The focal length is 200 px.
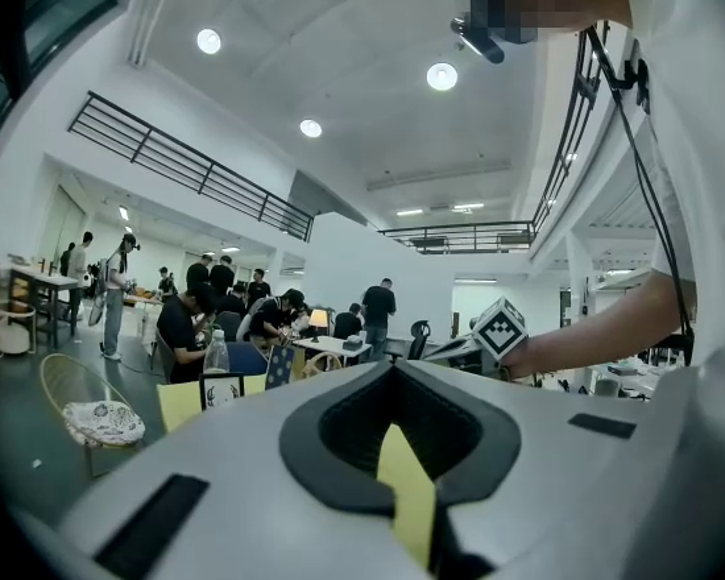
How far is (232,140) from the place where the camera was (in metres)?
3.437

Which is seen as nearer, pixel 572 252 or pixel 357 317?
pixel 572 252

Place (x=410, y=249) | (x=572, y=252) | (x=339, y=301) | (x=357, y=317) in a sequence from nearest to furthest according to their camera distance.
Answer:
(x=572, y=252), (x=357, y=317), (x=410, y=249), (x=339, y=301)

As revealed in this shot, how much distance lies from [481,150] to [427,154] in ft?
5.110

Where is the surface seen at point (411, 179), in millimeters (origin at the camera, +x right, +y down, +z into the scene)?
(1610, -3713, 5972)

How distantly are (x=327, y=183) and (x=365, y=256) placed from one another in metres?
3.211

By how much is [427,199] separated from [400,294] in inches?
201.01

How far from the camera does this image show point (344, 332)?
3.122 metres

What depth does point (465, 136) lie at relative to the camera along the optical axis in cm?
381.7

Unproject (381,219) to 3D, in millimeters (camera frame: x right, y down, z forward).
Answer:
(813, -3133, 8472)

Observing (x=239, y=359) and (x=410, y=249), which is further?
(x=410, y=249)

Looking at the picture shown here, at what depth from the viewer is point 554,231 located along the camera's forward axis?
2.211m

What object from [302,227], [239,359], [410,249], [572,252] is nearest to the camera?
[239,359]

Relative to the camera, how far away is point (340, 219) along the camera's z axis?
15.944 feet

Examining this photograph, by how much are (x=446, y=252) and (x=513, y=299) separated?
7.948 feet

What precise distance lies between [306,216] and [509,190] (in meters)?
6.831

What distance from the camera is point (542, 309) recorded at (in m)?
4.287

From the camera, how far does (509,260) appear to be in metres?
4.118

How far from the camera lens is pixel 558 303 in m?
4.042

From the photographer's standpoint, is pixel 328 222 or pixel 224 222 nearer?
pixel 224 222

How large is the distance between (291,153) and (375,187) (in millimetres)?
3243

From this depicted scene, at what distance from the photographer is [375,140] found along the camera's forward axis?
4.594 m

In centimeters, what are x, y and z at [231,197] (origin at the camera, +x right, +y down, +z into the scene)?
(-294.2, -195.8, 378.9)
